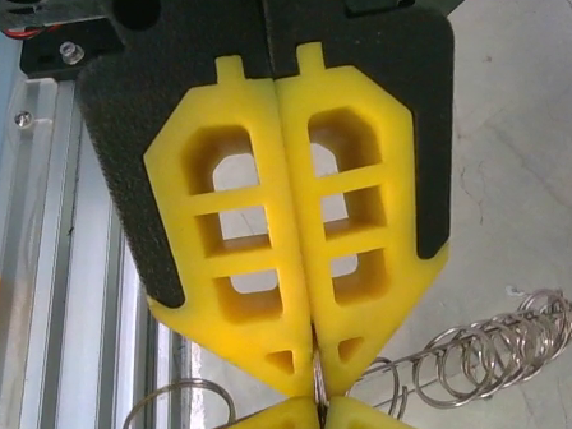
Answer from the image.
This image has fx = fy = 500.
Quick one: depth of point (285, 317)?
0.08 meters
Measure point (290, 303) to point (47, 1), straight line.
0.06 meters
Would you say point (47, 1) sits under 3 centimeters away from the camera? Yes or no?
no
